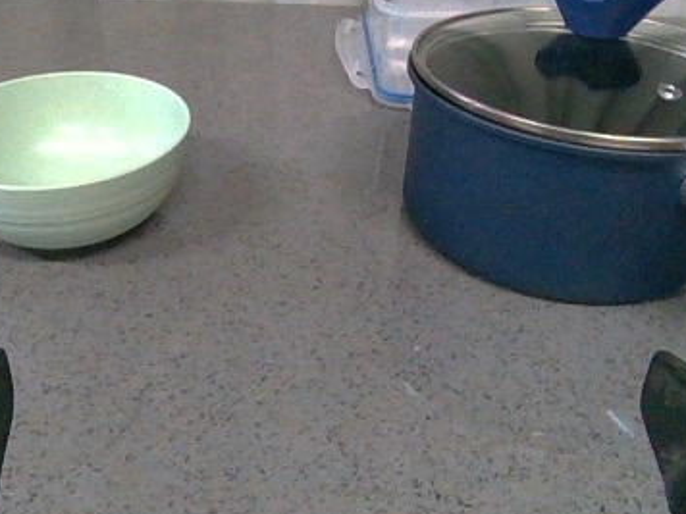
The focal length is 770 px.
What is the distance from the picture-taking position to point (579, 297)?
369 millimetres

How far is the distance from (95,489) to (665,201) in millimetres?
254

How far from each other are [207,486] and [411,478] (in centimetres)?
7.2

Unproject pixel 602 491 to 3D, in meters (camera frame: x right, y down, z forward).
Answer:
(0.089, 0.081, 0.285)

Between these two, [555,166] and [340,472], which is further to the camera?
[555,166]

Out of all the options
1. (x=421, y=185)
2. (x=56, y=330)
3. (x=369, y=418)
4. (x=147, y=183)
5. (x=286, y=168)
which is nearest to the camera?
(x=369, y=418)

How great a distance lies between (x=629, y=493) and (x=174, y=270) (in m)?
0.213

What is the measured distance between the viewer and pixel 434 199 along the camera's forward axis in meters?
0.384

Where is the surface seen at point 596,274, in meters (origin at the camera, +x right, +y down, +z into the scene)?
(0.112, 0.007, 0.359)

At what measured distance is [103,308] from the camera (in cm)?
34.1

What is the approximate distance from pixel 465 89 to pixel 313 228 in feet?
0.365

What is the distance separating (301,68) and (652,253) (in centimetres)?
32.9

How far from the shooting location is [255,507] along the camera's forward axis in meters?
0.265

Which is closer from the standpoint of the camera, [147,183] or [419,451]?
[419,451]

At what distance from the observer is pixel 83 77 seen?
0.427m

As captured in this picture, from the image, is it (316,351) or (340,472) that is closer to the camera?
(340,472)

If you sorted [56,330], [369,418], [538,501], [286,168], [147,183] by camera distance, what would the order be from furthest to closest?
[286,168] → [147,183] → [56,330] → [369,418] → [538,501]

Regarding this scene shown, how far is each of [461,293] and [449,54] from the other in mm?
118

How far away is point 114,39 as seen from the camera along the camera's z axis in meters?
0.635

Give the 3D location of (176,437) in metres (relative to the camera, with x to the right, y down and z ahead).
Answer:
(-0.062, 0.067, 0.285)

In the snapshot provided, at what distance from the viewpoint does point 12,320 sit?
33.0 centimetres

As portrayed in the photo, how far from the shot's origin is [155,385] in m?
0.306

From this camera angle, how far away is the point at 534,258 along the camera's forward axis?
1.181 feet
